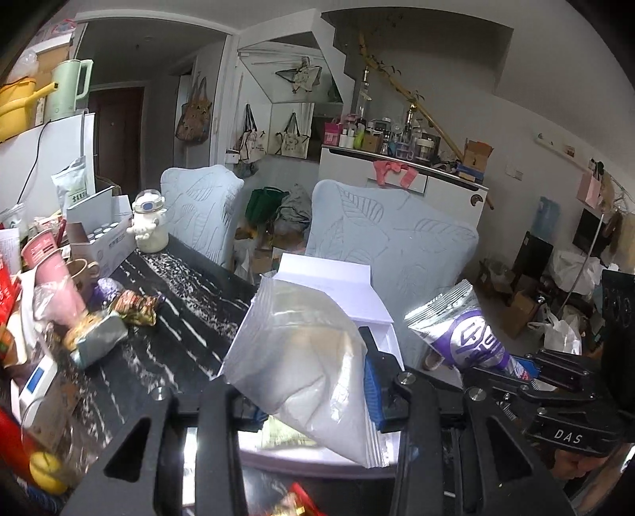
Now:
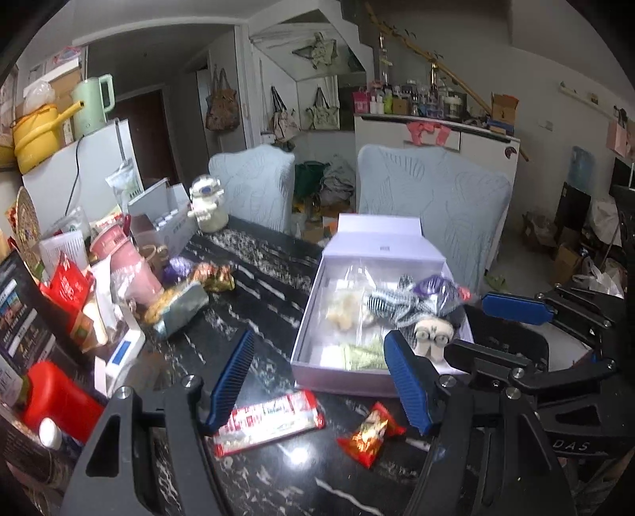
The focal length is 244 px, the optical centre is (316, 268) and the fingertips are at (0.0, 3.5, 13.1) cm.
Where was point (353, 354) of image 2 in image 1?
[272, 426]
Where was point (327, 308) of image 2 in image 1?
[246, 365]
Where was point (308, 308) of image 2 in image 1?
[225, 362]
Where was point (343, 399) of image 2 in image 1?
[258, 473]
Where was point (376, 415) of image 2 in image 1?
[292, 499]
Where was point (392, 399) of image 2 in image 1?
[314, 478]
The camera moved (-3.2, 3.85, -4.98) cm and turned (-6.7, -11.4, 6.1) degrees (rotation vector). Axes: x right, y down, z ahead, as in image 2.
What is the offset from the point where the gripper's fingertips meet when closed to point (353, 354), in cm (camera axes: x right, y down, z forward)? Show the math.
Match in image 1: (272, 426)
Lens distortion: too large to triangulate
Depth ≈ 30.9 cm
Right of the camera ≈ 4.9 cm
Down from the camera ≈ 11.5 cm
Offset = (right, down, depth) − fingertips = (4.9, 11.5, 30.9) − (0.0, 3.5, 13.1) = (4.9, 8.0, 17.8) cm
Between the fingers? no
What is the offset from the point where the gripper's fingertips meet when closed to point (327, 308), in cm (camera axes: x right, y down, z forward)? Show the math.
Match in image 1: (246, 365)
Lens distortion: too large to triangulate
Depth ≈ 37.9 cm
Right of the camera = (x − centre x) × depth / focal length = (327 − 316) × 37.9 / 244 = 1.7 cm
Down from the camera = (y − centre y) × depth / focal length = (308 − 268) × 37.9 / 244 = 6.2 cm
Offset = (right, down, depth) − fingertips = (1.7, 6.2, 37.9) − (0.0, 3.5, 13.1) = (1.7, 2.7, 24.8) cm
Between the fingers? no
